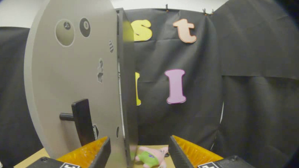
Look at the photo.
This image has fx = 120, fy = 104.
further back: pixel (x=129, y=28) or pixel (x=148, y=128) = pixel (x=148, y=128)
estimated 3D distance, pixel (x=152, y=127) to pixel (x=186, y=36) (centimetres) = 96
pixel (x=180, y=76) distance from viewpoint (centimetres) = 98
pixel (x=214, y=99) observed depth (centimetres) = 97
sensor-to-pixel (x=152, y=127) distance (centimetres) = 100
